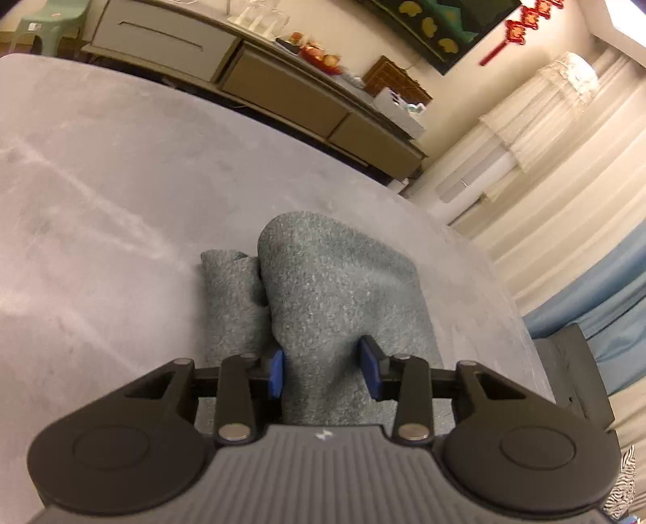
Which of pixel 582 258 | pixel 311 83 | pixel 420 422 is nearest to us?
pixel 420 422

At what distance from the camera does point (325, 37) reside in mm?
1209

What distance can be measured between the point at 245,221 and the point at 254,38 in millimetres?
1152

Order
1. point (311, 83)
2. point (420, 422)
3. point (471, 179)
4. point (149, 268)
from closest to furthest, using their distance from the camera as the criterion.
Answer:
point (420, 422), point (149, 268), point (311, 83), point (471, 179)

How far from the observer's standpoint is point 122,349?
106 millimetres

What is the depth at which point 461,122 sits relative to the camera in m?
1.770

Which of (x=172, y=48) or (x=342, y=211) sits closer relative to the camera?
(x=342, y=211)

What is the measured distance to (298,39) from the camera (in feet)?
3.728

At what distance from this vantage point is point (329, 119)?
49.46 inches

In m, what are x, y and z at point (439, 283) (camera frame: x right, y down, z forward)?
(0.147, 0.009, 0.363)

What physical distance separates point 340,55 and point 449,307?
1.573 m

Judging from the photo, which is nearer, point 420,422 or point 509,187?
point 420,422

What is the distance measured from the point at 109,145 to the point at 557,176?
217.6 centimetres

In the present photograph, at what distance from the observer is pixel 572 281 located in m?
1.358

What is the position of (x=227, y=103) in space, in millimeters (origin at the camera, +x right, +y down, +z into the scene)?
(-418, -752, 1102)

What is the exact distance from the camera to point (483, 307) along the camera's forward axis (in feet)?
1.410

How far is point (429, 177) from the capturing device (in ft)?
6.191

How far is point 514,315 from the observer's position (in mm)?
549

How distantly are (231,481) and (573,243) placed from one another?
6.696 ft

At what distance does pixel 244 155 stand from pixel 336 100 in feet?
3.792

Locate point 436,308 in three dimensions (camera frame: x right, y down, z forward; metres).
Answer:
(0.125, 0.036, 0.316)

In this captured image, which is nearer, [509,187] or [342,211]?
[342,211]

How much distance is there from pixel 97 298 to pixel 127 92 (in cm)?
22.4
